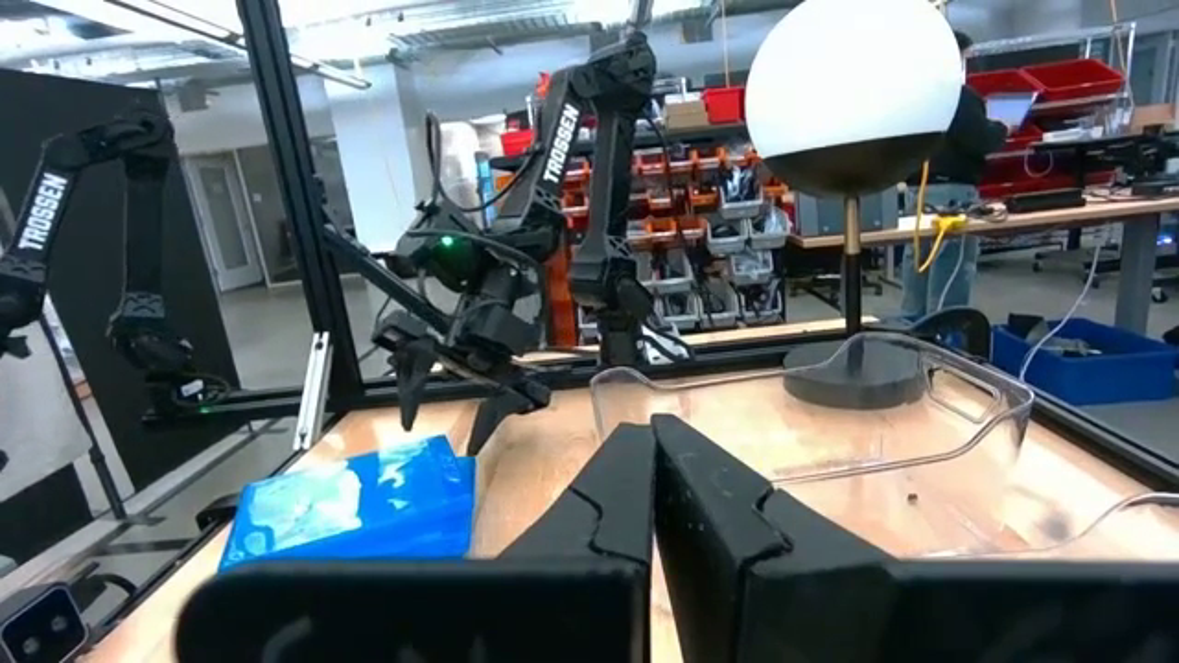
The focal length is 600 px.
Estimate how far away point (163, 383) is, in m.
0.762
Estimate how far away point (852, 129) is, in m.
0.567
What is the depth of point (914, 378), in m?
0.593
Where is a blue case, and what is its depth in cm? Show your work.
Position in the image: (378, 505)
Edges: (239, 507), (473, 495)
Apparent size = √((473 - 239)² + (507 - 495)²) = 234 px
Actual size ≈ 19.5 cm
Distance = focal length · actual size / apparent size = 600 · 19.5 / 234 = 50.0 cm
